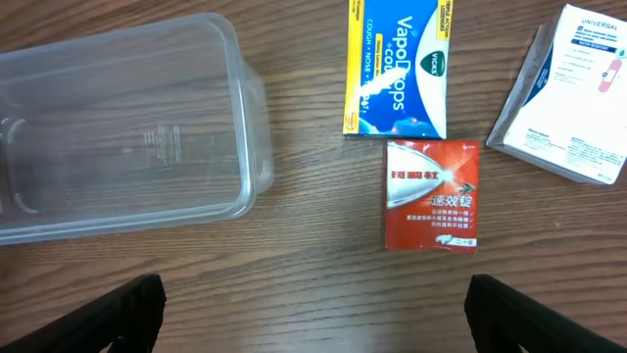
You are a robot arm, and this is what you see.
If this photo were mirrored left to right, would the red packet at pixel x=432, y=180 end up on the left half? yes
Relative to the red packet at pixel x=432, y=180, is steering to the left a move toward or away from it? away from
Turning the image 90 degrees counterclockwise, in which half would the container at pixel x=135, y=131 land, top or bottom? bottom
